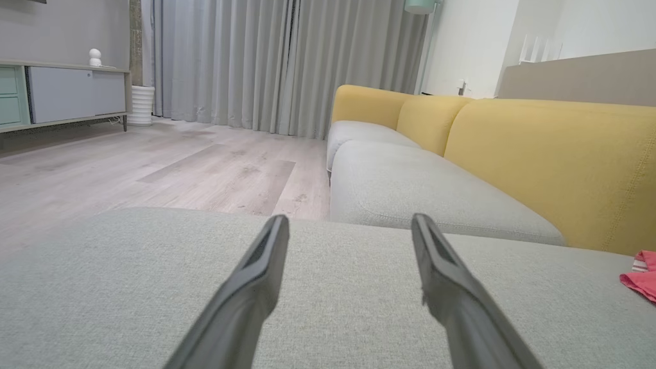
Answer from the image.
Q: What's the distance to point (153, 126) from the camera position (meters)? Digits only.
A: 3.188
Q: What depth does the camera see point (601, 195) at (meters)? Digits only.
A: 0.696
Q: please estimate depth for point (259, 278)
Measure in meters. Digits only.
A: 0.078
